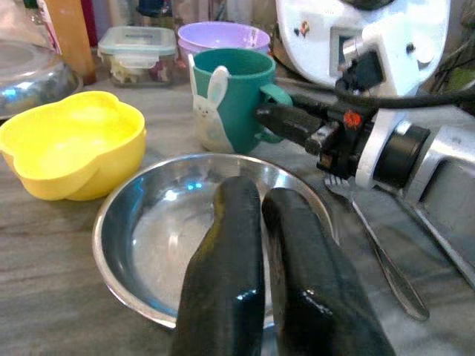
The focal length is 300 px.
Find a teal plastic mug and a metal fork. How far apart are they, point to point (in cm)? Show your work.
Teal plastic mug: pixel (231, 79), depth ≈ 25.1 cm
Metal fork: pixel (403, 289), depth ≈ 21.3 cm
Gap in the image plane ≈ 20.6 cm
Depth gap = 25.1 - 21.3 = 3.8 cm
Distance = sqrt(gap in the image plane^2 + depth gap^2) = sqrt(20.6^2 + 3.8^2) = 20.9 cm
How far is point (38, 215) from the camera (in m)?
0.238
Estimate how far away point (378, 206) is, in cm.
28.5
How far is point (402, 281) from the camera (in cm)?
21.9
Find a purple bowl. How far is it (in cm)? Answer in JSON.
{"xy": [202, 36], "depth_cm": 50.6}
